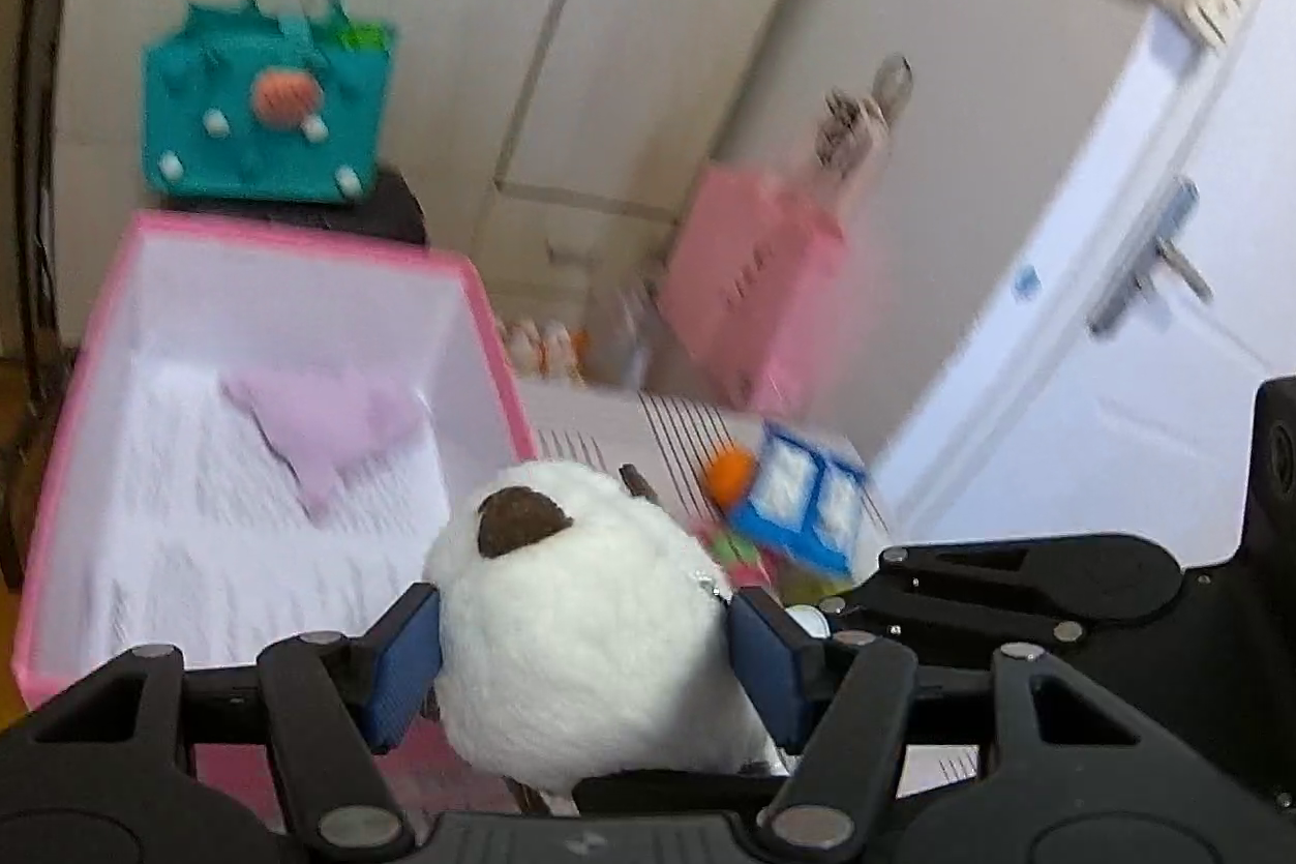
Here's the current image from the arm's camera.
### How much is the width of the white plush toy? In meters, please. Roughly is fine. Just the number.
0.06

### Distance from camera: which is greater, the white plush toy or the striped table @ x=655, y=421?
striped table

### How far into the scene is the orange ball, counting from the camera? In meters, please. Roughly is fine. Just the number.
0.54

### Identify the one closer to the camera: the blue packet or the pink box.
pink box

